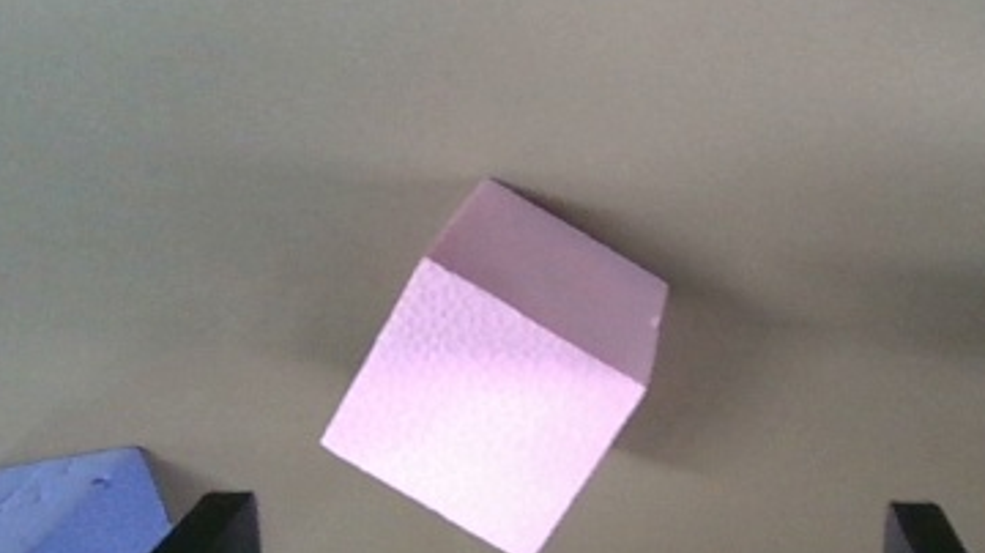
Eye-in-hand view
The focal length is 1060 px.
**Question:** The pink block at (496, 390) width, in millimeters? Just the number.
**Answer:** 59

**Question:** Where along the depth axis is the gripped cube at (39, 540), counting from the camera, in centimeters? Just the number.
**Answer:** 30

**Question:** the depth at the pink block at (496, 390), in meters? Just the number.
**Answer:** 0.25

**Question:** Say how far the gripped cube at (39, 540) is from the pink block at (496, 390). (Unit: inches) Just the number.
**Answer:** 6

